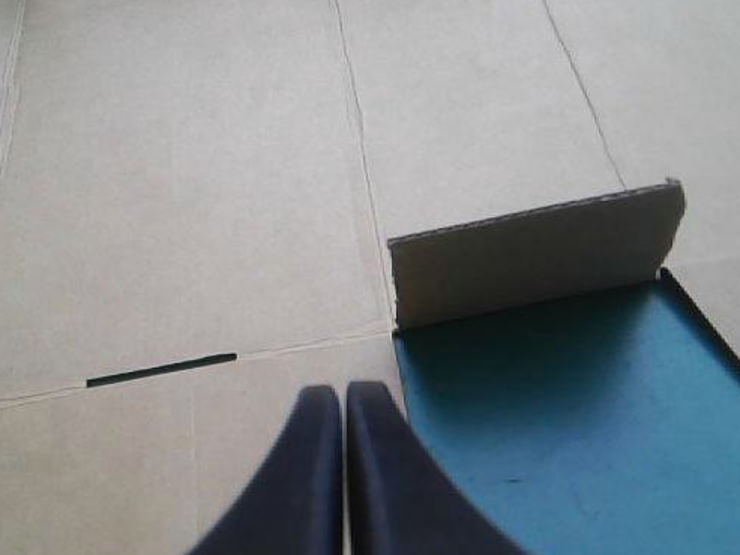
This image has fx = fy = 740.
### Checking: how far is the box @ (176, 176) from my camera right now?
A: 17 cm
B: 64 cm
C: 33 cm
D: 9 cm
C

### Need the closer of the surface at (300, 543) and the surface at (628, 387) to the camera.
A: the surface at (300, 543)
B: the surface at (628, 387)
A

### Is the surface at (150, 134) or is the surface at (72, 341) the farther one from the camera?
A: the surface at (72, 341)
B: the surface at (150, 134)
B

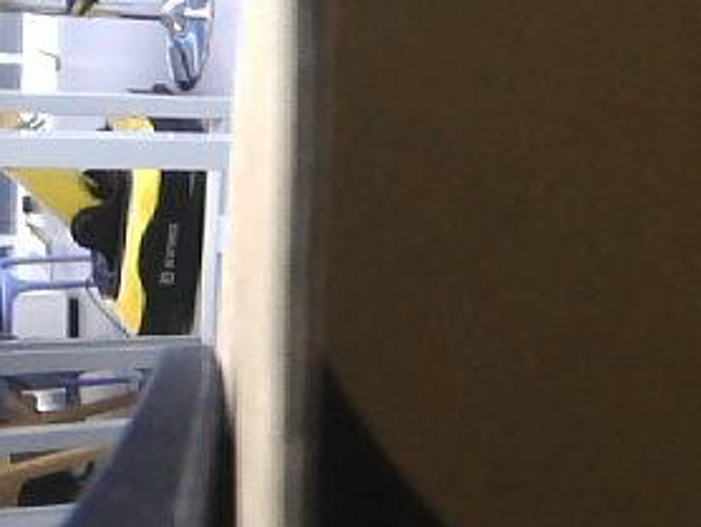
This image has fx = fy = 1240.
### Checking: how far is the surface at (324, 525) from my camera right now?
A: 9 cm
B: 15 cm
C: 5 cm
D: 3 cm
A

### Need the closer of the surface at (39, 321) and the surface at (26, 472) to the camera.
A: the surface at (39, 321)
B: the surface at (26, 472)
B

